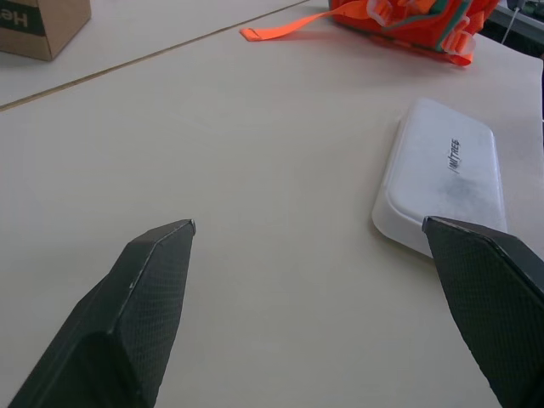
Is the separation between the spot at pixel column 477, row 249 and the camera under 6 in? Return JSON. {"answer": true}
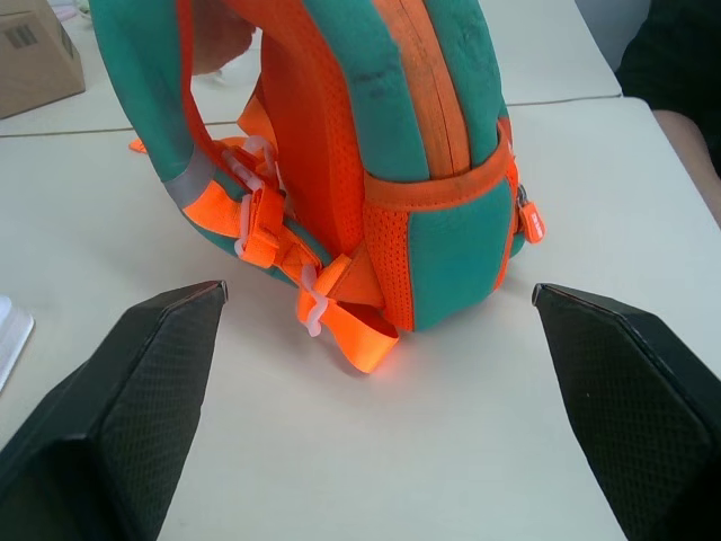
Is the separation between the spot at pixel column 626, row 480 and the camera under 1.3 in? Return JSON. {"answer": false}
